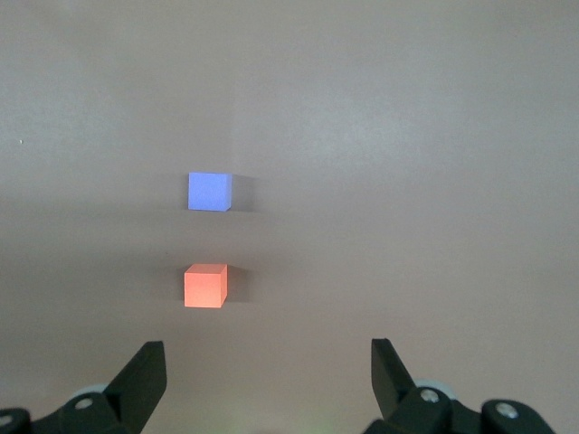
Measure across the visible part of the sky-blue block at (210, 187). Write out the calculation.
Real span ≈ 6.0 cm
Endpoints: (209, 210), (211, 172)
Span in pixels = √((211 − 209)² + (210 − 172)²) = 38 px
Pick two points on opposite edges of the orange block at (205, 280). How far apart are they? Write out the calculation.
Real span ≈ 7.4 cm
Endpoints: (205, 264), (205, 306)
Span in pixels = 306 − 264 = 42 px
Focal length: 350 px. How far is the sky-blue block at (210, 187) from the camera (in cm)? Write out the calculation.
Distance = focal length × real span ÷ span in pixels = 350 × 6.0 ÷ 38 = 55.3 cm
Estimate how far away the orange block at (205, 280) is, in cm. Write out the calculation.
Distance = focal length × real span ÷ span in pixels = 350 × 7.4 ÷ 42 = 61.7 cm
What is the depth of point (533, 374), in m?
0.676
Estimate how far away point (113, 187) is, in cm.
62.5
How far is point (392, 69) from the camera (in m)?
0.589
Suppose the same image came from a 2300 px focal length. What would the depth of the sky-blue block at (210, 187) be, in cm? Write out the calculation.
Distance = focal length × real span ÷ span in pixels = 2300 × 6.0 ÷ 38 = 363.2 cm
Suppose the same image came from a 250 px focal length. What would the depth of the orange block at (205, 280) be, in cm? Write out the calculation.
Distance = focal length × real span ÷ span in pixels = 250 × 7.4 ÷ 42 = 44.0 cm
